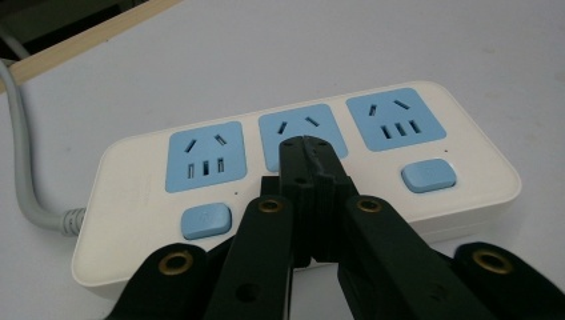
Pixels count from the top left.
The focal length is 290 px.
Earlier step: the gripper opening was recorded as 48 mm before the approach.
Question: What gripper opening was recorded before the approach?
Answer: 48 mm.

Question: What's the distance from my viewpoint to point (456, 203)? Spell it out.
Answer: ten centimetres

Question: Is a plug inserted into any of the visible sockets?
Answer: No, none is visible.

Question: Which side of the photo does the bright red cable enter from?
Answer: The cable is grey rather than red, and it is on the left side of the photo.

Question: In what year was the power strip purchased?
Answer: The photo does not show when the power strip was purchased.

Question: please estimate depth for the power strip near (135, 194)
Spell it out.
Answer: twelve centimetres

